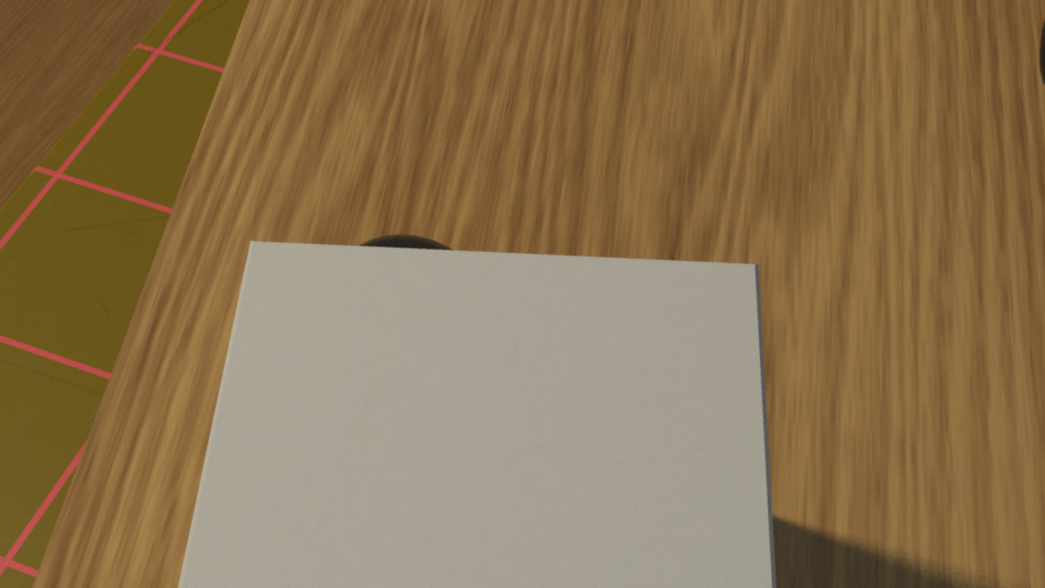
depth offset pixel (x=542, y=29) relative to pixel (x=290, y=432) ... 18.3 centimetres
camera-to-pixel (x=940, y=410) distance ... 37.7 centimetres
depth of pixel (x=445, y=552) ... 26.2 centimetres
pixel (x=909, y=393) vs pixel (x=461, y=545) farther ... pixel (x=909, y=393)
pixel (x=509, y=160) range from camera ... 42.6 centimetres
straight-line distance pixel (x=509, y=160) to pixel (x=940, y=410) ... 12.5 centimetres
